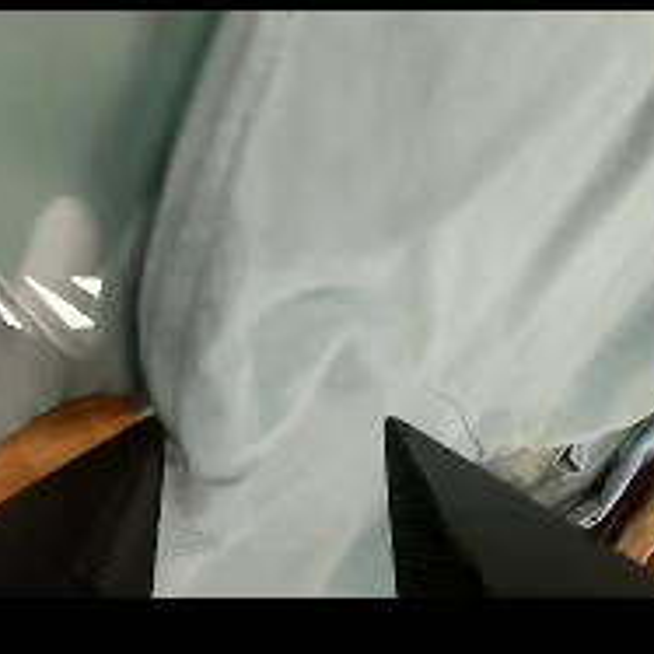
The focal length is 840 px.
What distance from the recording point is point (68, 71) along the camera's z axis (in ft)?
0.397

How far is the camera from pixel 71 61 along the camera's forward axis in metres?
0.120

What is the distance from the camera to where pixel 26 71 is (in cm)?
11.6

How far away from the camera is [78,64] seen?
12.2 centimetres

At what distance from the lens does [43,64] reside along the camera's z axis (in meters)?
0.117
